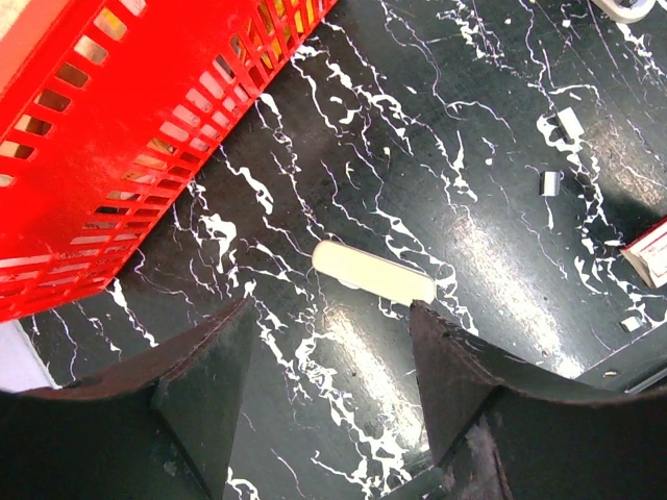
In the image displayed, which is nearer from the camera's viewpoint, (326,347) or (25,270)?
(25,270)

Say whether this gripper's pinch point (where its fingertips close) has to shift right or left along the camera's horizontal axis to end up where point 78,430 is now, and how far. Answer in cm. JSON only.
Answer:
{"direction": "left", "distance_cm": 3.0}

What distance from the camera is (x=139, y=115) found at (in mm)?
255

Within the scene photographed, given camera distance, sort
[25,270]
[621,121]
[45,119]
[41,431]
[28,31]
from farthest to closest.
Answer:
[621,121] > [25,270] > [45,119] > [28,31] > [41,431]

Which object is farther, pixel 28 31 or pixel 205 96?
pixel 205 96

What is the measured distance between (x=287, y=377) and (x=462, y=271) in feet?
0.621

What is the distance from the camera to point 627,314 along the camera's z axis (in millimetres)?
343

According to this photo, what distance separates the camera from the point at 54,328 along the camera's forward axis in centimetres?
41.6

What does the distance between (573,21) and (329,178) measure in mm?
253

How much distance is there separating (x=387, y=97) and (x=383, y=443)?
317 millimetres

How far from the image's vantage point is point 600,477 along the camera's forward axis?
0.049m

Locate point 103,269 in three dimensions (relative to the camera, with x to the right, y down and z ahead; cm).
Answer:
(-20.9, 1.4, 36.4)

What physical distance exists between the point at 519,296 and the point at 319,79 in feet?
0.882

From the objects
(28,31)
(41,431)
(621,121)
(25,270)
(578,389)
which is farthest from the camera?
(621,121)

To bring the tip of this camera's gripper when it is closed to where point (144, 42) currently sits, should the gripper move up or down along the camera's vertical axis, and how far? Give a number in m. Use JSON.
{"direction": "up", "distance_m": 0.133}

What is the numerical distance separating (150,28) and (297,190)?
0.191m

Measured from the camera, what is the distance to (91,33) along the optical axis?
18.4cm

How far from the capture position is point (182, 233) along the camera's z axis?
1.305 feet

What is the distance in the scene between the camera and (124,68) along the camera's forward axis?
0.218 m

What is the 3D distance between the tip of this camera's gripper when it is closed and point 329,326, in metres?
0.234

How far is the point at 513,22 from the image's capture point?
35.8 centimetres

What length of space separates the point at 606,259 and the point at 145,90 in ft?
1.237

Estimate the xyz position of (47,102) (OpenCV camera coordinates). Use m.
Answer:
(-0.141, -0.074, 0.197)

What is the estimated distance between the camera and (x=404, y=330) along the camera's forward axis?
369 mm

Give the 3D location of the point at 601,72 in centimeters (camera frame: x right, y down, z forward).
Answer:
(23.1, -15.7, 34.7)

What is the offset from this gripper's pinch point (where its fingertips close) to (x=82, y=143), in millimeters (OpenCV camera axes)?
(-144, -83, 83)

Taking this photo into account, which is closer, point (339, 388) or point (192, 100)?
point (192, 100)
